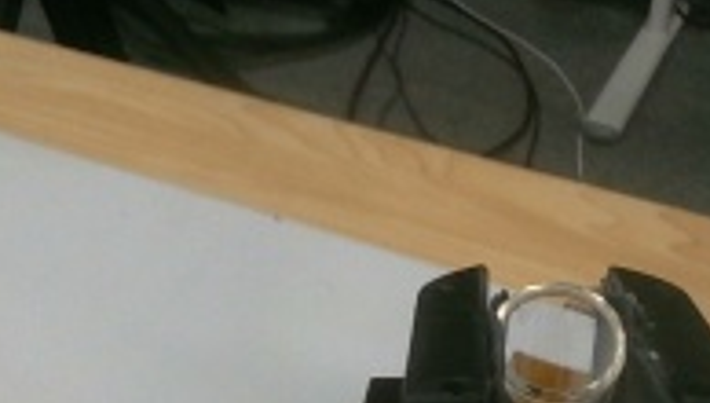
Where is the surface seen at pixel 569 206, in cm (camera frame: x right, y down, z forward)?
(10.4, 0.3, 37.8)

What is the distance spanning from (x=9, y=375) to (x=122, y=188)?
0.347ft

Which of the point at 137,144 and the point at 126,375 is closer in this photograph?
the point at 126,375

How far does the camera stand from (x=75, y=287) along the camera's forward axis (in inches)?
13.32

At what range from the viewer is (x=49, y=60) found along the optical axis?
513 millimetres

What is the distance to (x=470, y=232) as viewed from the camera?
37.1cm

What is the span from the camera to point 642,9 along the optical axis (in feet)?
5.632

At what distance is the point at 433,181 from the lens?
401 mm

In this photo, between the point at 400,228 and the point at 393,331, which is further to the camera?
the point at 400,228

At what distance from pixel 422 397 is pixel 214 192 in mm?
343

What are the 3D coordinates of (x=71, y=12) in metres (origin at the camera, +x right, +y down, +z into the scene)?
(-0.500, -0.332, 1.563)

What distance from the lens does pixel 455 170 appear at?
406mm

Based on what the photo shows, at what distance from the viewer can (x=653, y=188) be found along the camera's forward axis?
1288 mm

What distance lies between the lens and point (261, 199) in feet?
1.317

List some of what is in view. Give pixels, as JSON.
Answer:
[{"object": "clear glass tube", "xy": [558, 338]}]

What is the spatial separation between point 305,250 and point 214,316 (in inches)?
1.88

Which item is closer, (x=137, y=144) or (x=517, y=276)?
(x=517, y=276)

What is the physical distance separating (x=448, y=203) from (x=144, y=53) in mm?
1333
